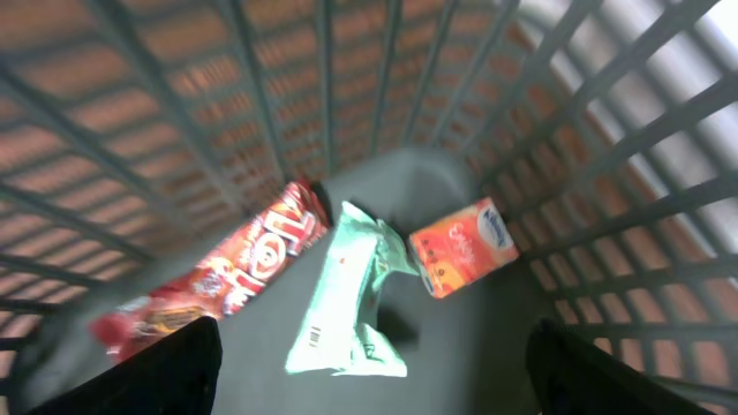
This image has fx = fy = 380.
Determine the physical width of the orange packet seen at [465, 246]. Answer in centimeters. 7.0
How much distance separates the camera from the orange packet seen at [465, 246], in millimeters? 278
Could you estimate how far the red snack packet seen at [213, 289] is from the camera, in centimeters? 26.1
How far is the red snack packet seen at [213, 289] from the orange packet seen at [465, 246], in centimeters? 18.3
